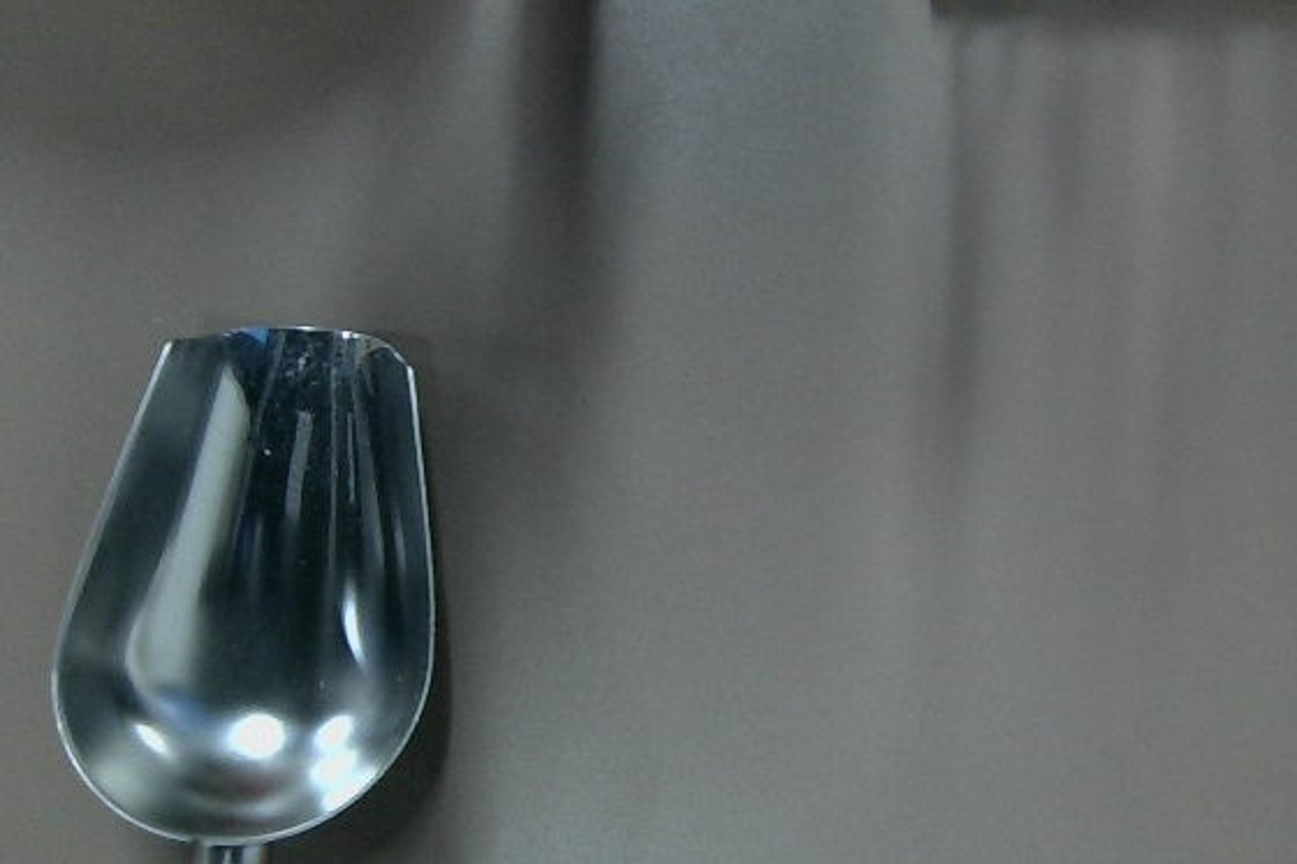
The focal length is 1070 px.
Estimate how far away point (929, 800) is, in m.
0.345
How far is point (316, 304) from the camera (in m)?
0.325
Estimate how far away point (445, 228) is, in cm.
33.0
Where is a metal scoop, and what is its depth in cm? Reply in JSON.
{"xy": [244, 670], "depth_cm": 29.4}
